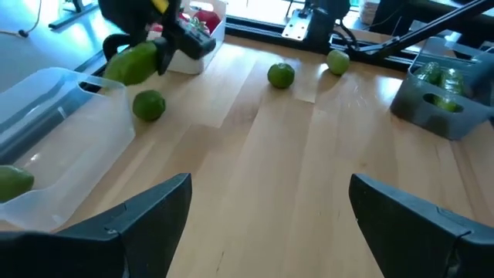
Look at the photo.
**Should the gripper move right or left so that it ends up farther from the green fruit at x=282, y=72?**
Left.

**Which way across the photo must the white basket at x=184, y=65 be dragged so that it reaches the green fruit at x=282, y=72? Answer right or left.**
Right.

